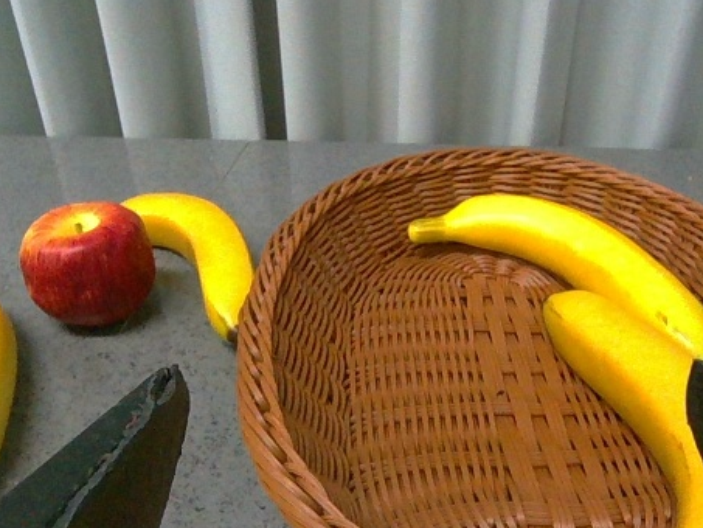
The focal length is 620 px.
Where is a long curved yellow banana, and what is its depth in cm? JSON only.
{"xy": [542, 232], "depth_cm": 37.9}
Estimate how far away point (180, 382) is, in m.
0.095
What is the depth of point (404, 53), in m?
0.597
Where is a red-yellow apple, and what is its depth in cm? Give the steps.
Position in the image: (86, 252)
Edge pixels: (77, 204), (97, 325)
Span in pixels = √((97 - 77)² + (325 - 204)²) = 123 px
Physical span ≈ 7.2 cm
Distance = focal length × physical span / span in pixels = 620 × 7.2 / 123 = 36.3 cm
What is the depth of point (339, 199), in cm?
37.3
